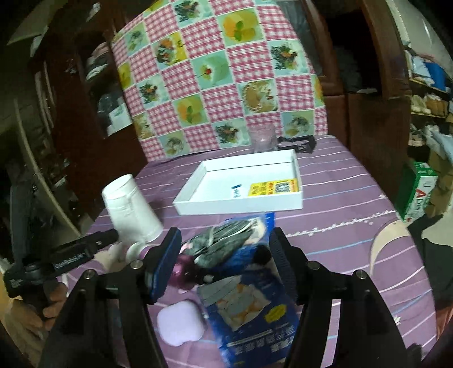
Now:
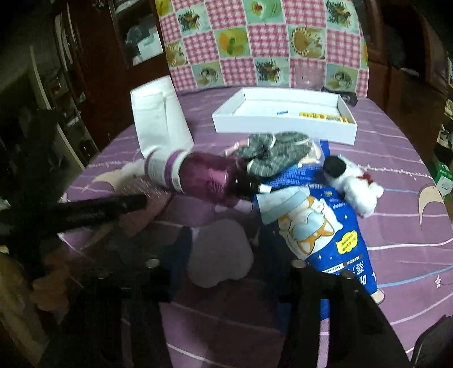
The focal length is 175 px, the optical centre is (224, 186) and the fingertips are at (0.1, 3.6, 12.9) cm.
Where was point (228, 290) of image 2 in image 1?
[190, 347]
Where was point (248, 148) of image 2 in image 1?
[192, 249]
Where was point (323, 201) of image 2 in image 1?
[252, 286]
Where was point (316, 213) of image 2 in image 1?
[245, 296]
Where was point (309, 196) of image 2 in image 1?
[238, 284]
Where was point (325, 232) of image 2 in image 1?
[254, 308]
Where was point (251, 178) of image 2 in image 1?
[199, 270]
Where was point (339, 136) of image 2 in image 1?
[285, 204]
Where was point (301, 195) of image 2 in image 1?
[232, 283]
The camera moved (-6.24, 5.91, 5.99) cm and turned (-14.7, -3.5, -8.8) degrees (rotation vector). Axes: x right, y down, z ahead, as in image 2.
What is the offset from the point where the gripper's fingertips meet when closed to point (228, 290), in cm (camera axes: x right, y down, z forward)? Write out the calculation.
In image 1: (190, 347)
Lens distortion: too large to triangulate
Depth by eye ≈ 13.5 cm
Right of the camera ≈ 0.4 cm
Down from the camera ≈ 9.3 cm
From the fingertips = (right, down, depth) − fingertips = (0.4, 9.3, 13.5) − (0.1, 3.6, 12.9) = (0.3, 5.7, 0.6) cm
Between the fingers? no
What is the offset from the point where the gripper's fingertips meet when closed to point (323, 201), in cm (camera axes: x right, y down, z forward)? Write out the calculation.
In image 1: (252, 286)
Lens distortion: too large to triangulate
Depth by eye ≈ 14.3 cm
Right of the camera ≈ 9.2 cm
Down from the camera ≈ 1.4 cm
From the fingertips = (right, down, depth) − fingertips = (9.2, 1.4, 14.3) − (0.1, 3.6, 12.9) = (9.1, -2.2, 1.4) cm
Between the fingers? no
